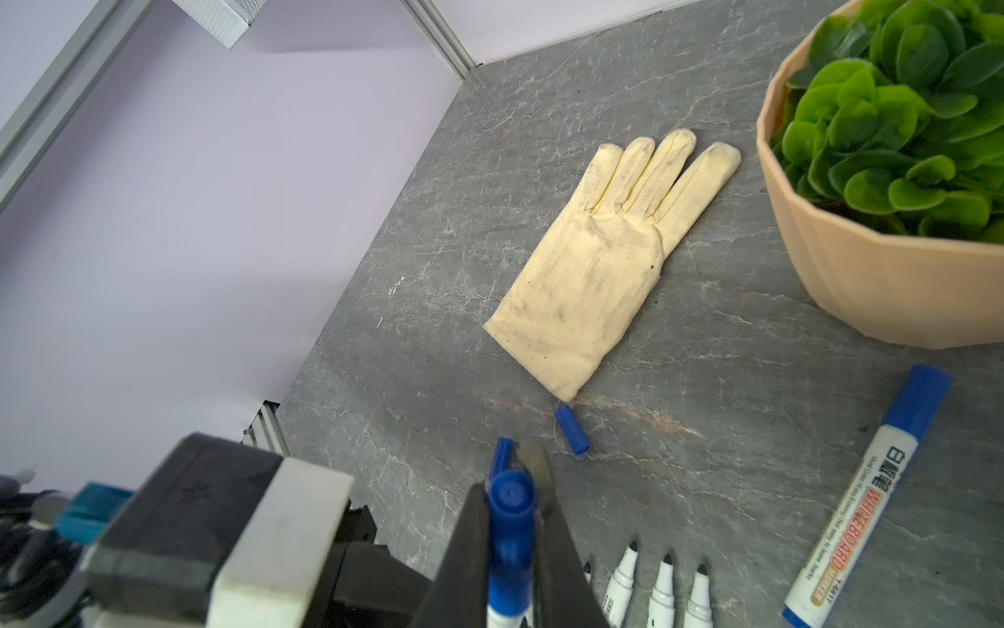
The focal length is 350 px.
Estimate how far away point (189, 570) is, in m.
0.075
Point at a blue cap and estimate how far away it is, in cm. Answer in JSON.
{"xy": [577, 439], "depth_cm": 26.6}
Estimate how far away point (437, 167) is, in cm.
60.9
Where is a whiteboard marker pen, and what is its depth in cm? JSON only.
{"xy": [821, 581], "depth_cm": 16.7}
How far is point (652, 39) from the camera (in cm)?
40.9
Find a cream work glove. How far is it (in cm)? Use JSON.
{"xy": [573, 299], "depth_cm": 32.3}
